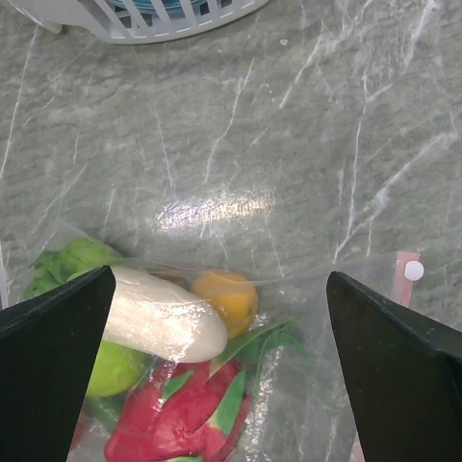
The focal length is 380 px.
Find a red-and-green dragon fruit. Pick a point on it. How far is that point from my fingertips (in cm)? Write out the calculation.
Where the fingertips would meet: at (218, 278), depth ≈ 14.9 cm
Red-and-green dragon fruit: at (187, 414), depth ≈ 27.9 cm
Ahead = object depth - fingertip depth = 27.9 - 14.9 = 13.0 cm
Right of the fingertips ≈ -2.9 cm
Down from the fingertips ≈ 11.7 cm
Distance = √(ahead² + right² + down²) = √(13.0² + (-2.9)² + 11.7²) = 17.7 cm
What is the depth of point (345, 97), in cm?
36.5
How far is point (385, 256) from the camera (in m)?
0.356
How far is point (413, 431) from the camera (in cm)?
7.9
